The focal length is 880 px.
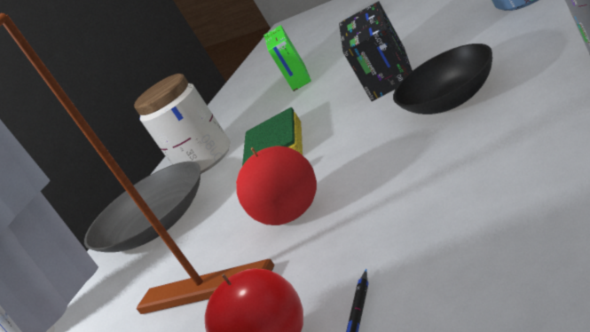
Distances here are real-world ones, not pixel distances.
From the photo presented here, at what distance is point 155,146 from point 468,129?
2.657ft

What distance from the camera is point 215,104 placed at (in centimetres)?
138.4

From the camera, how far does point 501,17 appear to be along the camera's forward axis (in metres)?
1.053

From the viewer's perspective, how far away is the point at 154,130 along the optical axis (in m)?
1.129

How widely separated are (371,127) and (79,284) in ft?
1.255

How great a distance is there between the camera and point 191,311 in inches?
33.58

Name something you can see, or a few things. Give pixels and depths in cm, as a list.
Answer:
- box [374, 51]: 102.1 cm

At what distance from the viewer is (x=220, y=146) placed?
1.151m

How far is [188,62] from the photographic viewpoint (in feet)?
5.510

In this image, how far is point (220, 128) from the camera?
116.5 cm

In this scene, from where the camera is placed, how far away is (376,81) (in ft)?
3.402

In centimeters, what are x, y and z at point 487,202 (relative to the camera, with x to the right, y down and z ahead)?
(16.1, 3.1, 73.1)

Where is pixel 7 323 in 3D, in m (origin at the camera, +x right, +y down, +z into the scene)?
(-0.306, 0.168, 0.949)
